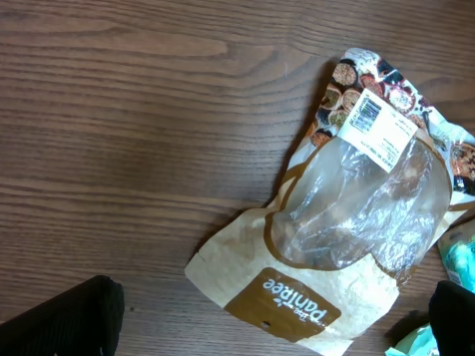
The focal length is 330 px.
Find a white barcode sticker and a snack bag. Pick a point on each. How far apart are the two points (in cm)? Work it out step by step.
White barcode sticker: at (377, 130), depth ≈ 22.1 cm
Snack bag: at (304, 267), depth ≈ 22.4 cm
Offset across the image ≈ 10.7 cm
Depth offset = 22.4 - 22.1 = 0.3 cm
Straight-line distance = sqrt(offset across the image^2 + depth offset^2) = sqrt(10.7^2 + 0.3^2) = 10.7 cm
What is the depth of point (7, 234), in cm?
24.6
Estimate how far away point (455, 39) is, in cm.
27.0
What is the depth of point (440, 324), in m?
0.09
